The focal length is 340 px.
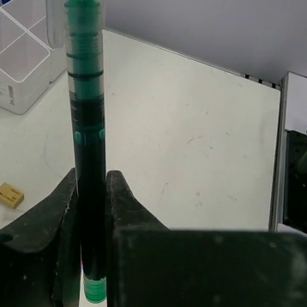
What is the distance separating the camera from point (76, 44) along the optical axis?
3.34 inches

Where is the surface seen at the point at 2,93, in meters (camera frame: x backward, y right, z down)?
(-0.494, -0.234, -0.094)

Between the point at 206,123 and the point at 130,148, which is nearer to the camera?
the point at 130,148

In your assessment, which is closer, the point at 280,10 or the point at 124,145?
the point at 124,145

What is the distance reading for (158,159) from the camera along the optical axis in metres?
0.534

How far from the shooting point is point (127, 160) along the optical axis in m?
0.519

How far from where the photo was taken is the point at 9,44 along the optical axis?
1.750 ft

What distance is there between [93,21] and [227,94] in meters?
0.624

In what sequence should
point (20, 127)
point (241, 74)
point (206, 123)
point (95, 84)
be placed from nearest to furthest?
1. point (95, 84)
2. point (20, 127)
3. point (206, 123)
4. point (241, 74)

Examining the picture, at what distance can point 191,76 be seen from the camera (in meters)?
0.692

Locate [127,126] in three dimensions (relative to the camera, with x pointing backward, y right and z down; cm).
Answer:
(-56.3, -4.4, -4.5)

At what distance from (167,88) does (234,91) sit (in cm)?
13.9

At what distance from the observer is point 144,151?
53.9 cm

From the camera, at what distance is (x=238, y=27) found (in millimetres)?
720

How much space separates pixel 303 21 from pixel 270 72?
125 mm

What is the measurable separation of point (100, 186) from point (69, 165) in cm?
39.4

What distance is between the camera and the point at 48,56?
0.522m
